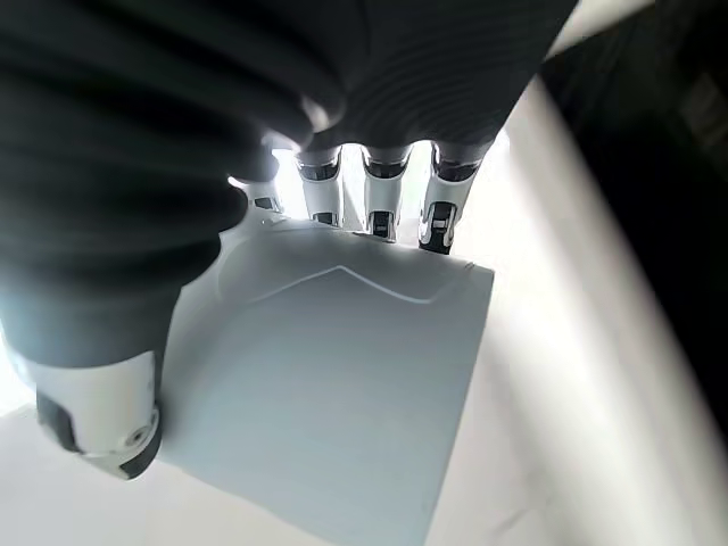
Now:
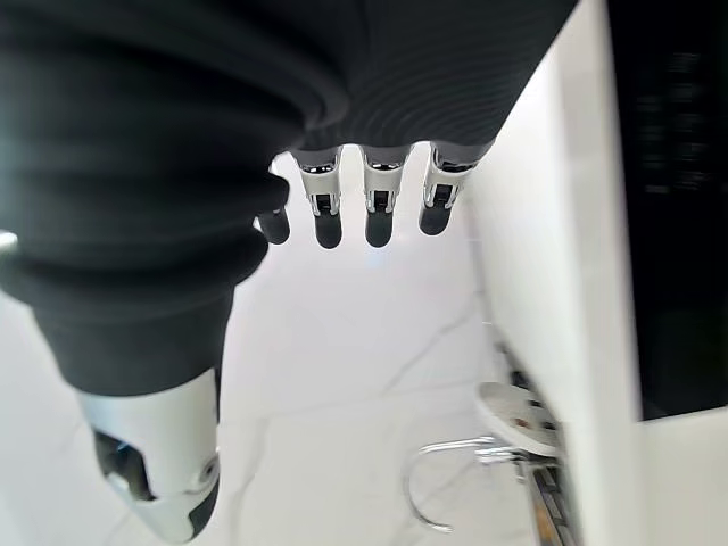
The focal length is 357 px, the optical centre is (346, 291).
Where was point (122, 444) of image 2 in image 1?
on the gripper
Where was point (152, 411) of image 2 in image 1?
on the gripper
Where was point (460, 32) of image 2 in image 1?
on the gripper
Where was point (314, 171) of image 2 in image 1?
on the gripper
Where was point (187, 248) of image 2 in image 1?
on the gripper
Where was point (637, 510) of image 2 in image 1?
out of view
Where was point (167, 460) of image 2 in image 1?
on the gripper
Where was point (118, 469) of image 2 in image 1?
on the gripper
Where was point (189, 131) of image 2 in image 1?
on the gripper
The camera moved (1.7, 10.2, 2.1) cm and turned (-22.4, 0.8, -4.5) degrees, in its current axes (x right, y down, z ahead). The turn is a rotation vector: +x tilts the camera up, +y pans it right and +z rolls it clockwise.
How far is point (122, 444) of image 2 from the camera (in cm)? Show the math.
Same point in image 1: it moves with the camera, so can't triangulate
Depth ~ 6.7 cm
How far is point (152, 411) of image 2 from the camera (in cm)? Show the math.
Same point in image 1: it moves with the camera, so can't triangulate
Depth ~ 6.4 cm
